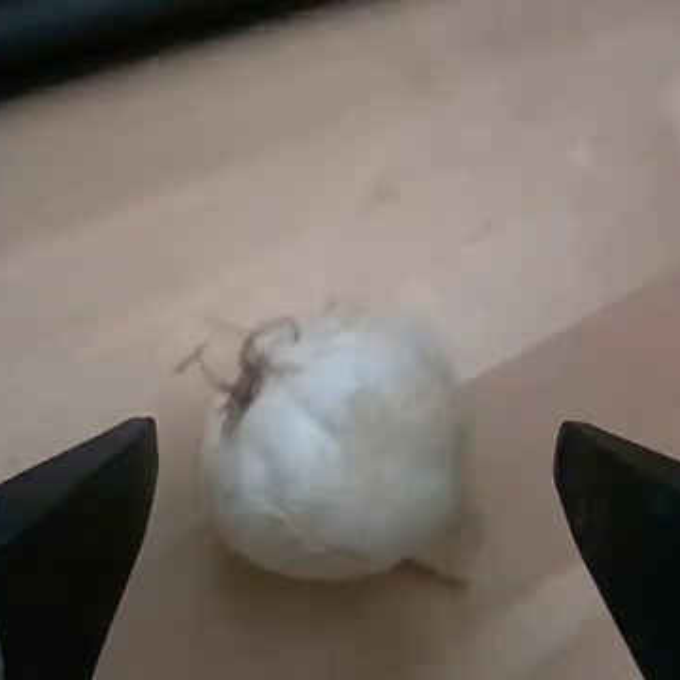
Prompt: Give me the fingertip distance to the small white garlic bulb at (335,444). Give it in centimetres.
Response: Estimated at 1.6 centimetres.

